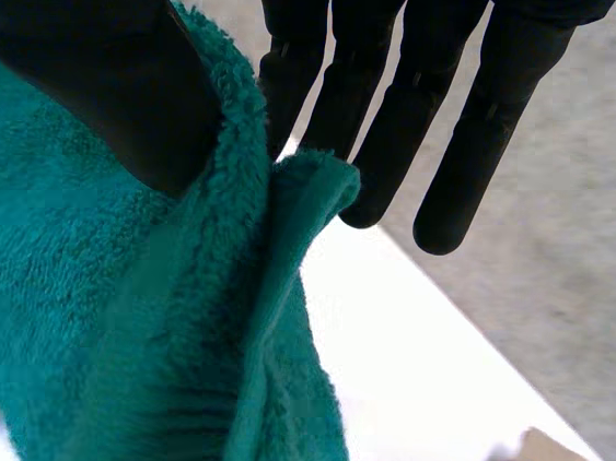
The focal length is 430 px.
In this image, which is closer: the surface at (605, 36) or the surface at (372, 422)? the surface at (372, 422)
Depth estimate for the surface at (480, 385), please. 56.8 cm
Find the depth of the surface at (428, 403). 48.1 cm
